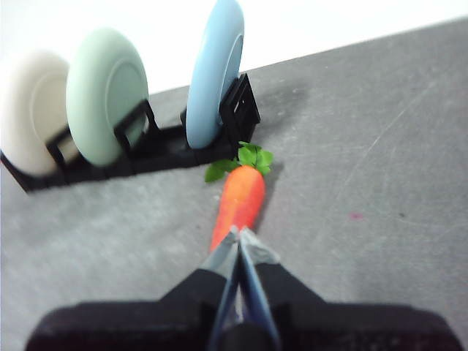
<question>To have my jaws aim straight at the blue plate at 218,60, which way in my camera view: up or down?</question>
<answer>up</answer>
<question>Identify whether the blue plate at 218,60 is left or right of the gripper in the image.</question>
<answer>left</answer>
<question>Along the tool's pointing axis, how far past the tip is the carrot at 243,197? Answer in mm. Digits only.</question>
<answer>173</answer>
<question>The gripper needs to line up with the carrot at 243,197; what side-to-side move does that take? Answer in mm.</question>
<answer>right by 4</answer>
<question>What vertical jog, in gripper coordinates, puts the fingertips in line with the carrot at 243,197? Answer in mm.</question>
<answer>down by 63</answer>
